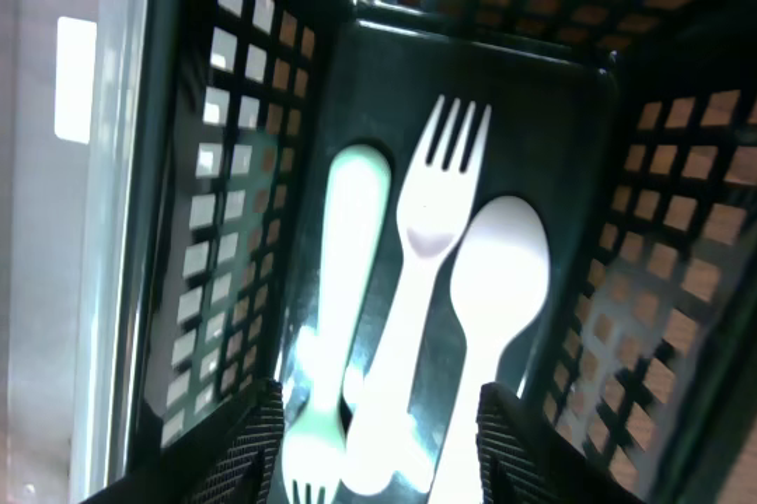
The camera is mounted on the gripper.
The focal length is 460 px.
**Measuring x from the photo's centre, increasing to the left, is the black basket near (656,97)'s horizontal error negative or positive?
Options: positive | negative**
negative

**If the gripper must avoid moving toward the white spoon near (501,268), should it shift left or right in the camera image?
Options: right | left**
left

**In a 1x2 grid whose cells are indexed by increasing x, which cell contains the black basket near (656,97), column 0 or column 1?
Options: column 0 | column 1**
column 1

